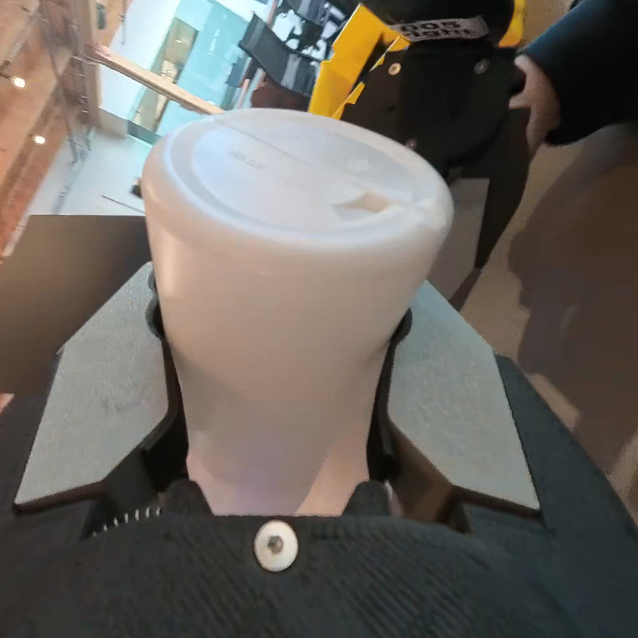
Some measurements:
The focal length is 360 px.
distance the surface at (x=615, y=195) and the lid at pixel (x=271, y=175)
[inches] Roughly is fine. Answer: Approximately 10in.
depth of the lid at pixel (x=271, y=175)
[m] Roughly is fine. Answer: 0.07m or so.
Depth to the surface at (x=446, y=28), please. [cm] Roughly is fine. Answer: The depth is 15cm.
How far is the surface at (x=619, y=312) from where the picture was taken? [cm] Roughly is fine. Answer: Somewhere near 22cm.
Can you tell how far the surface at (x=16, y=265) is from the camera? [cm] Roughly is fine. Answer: Maybe 51cm.
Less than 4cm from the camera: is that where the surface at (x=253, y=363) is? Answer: no
